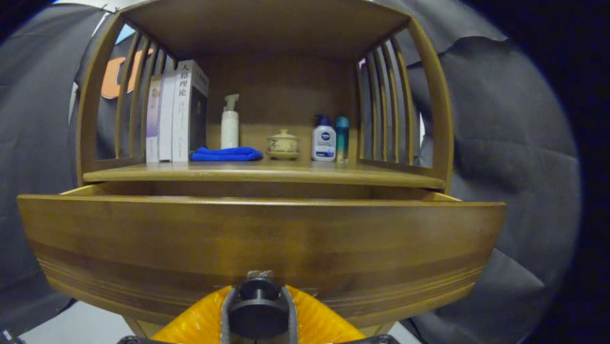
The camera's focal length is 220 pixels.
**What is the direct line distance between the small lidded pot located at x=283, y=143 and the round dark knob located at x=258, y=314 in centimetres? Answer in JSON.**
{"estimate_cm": 47.9}

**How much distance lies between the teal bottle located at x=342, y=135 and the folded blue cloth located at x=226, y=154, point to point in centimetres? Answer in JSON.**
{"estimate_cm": 32.7}

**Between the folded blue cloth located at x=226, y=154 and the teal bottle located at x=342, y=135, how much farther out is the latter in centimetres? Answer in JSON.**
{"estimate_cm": 14.8}

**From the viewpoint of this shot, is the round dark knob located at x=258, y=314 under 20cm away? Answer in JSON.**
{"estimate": true}

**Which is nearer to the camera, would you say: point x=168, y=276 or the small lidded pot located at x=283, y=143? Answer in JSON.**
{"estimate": "point x=168, y=276"}

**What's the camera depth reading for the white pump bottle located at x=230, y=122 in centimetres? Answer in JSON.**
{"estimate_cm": 53.1}

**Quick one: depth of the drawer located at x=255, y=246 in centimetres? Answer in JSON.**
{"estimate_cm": 14.3}

